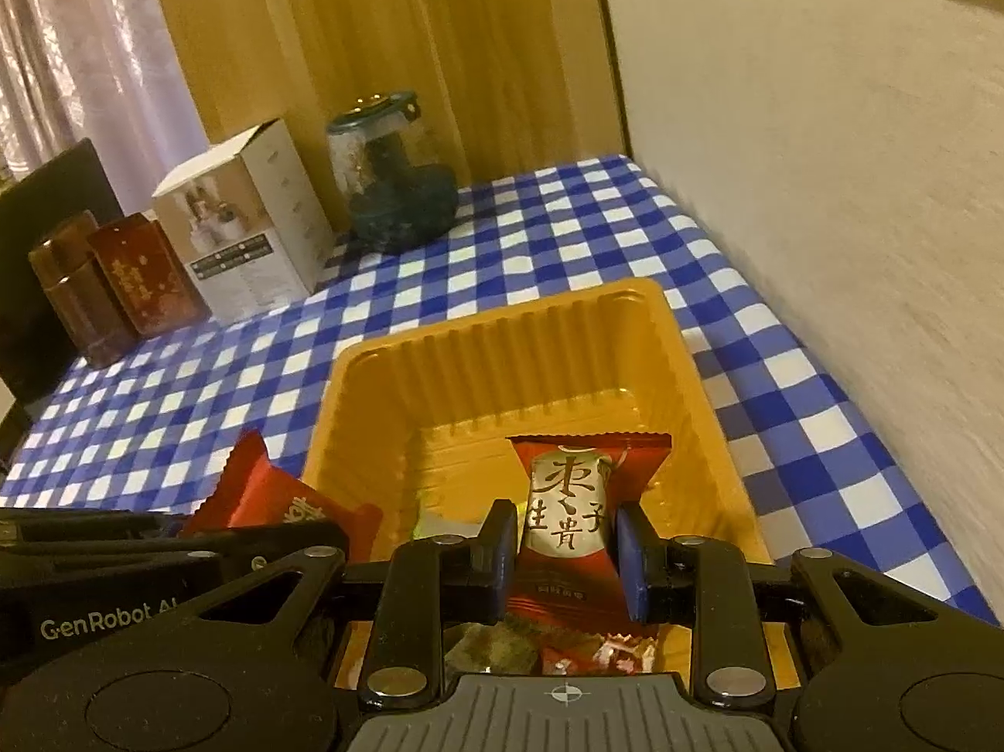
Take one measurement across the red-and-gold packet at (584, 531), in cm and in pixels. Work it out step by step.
Physical size ≈ 5.0 cm
Endpoints: (579, 630), (590, 436)
Size in pixels = √((590 - 579)² + (630 - 436)²) = 194 px
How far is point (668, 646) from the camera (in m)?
0.242
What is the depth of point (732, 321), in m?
0.406
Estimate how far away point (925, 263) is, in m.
0.225
